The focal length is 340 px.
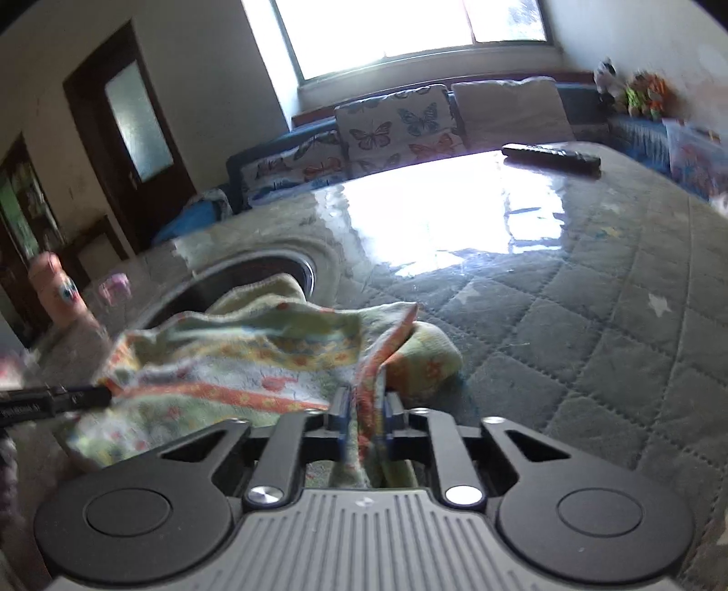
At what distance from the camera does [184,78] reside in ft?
5.053

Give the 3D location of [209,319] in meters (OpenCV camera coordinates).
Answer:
(-0.127, 0.004, 0.257)

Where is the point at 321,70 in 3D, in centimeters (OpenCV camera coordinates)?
(-33.4, -191.5, 213.6)

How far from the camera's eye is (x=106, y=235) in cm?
220.4

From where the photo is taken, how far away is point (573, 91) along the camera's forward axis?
131.2cm

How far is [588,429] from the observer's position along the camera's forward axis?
129mm

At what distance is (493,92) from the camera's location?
1.370 m

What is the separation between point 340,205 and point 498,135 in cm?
144.1

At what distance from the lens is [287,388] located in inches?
7.57

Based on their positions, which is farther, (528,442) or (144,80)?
(144,80)

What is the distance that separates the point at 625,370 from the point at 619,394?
1.8cm

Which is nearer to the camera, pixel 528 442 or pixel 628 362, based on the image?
pixel 528 442

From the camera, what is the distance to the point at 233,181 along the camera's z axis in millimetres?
1816

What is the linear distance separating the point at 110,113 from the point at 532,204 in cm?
315.0

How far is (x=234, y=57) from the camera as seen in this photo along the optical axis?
4.900 feet

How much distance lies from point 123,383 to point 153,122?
274.7cm

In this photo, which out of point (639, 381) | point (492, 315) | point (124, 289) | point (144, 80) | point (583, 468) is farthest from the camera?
point (144, 80)

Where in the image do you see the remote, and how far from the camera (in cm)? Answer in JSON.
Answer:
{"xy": [551, 157], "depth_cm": 40.3}
